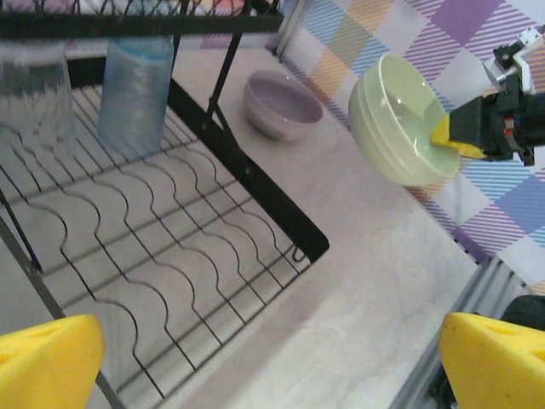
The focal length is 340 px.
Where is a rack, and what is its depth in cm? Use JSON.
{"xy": [173, 243], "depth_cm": 39.8}
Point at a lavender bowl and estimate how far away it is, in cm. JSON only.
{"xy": [278, 101], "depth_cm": 68.1}
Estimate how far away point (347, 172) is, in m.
0.668
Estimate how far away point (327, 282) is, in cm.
47.6
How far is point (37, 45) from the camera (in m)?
0.280
